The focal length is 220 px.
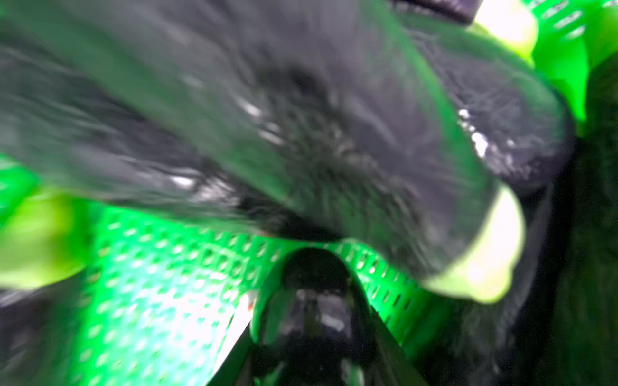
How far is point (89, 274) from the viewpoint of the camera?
0.091 meters

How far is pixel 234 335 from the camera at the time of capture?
103mm

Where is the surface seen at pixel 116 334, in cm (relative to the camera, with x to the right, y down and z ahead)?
(-8.8, 6.0, 9.7)

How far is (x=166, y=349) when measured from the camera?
0.101 m

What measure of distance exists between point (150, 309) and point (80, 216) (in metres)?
0.046

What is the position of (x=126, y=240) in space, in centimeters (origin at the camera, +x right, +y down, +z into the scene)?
(-7.9, 1.9, 9.2)

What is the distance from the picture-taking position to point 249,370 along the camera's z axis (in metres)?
0.061

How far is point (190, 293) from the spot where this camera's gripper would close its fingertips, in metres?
0.056

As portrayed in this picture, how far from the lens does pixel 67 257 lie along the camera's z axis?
0.270 ft

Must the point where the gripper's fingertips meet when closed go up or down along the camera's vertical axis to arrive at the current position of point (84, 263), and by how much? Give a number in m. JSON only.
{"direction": "up", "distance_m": 0.023}

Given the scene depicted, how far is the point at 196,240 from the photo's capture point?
0.096m

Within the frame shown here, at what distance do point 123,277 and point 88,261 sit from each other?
0.048ft

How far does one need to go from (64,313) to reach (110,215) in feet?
0.133

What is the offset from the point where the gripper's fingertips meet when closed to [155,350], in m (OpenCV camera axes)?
(-0.073, 0.018, 0.005)

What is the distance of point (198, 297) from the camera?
99mm

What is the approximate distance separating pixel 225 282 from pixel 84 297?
0.058 m

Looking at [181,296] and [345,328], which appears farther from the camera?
[181,296]

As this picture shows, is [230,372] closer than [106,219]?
Yes

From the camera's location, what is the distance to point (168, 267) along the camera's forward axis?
0.314 ft

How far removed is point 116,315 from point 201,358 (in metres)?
0.041

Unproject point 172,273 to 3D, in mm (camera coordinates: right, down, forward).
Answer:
(-62, 34, 96)

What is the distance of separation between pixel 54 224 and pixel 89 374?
2.70 inches

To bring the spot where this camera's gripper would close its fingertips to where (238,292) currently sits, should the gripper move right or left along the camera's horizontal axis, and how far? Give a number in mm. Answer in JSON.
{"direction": "left", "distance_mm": 34}

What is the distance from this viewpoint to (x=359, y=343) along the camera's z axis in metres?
0.061

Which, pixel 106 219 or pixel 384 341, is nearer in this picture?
pixel 384 341
